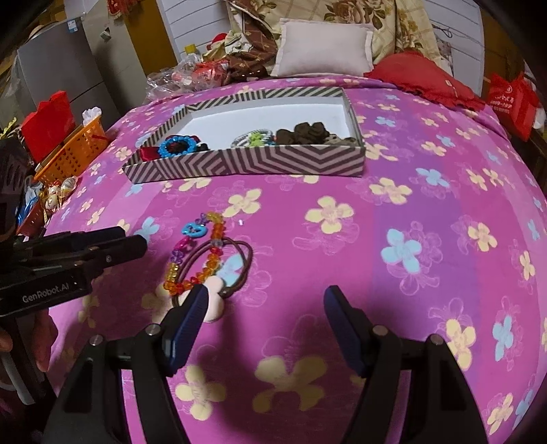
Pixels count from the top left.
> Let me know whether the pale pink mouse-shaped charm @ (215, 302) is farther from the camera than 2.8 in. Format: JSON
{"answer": true}
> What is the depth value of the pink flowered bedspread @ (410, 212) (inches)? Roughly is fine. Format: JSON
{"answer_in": 6}
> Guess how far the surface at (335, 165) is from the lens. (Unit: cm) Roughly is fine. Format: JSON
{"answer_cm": 19}
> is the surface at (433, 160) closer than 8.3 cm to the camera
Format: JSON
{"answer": false}
